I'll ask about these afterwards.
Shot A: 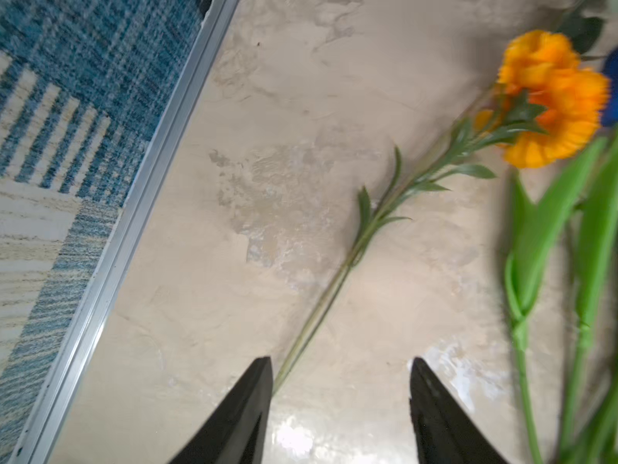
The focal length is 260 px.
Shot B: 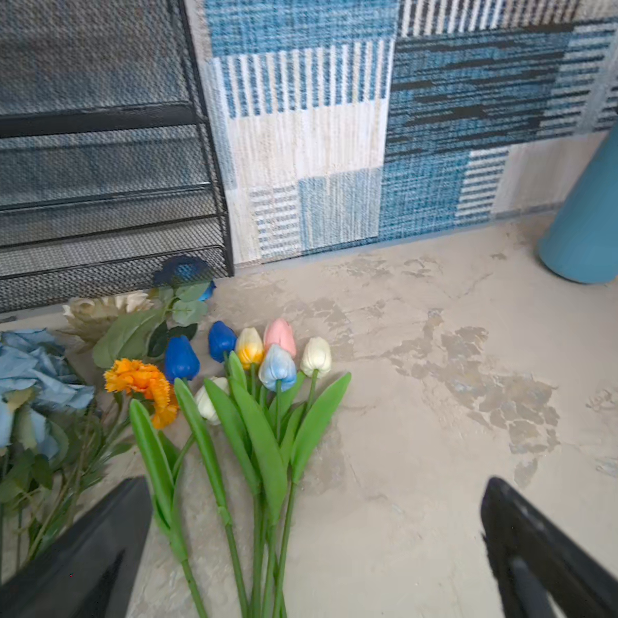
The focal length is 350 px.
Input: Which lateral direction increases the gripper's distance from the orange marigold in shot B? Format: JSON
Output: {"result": "right"}
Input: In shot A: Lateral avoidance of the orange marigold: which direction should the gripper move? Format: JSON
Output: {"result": "left"}
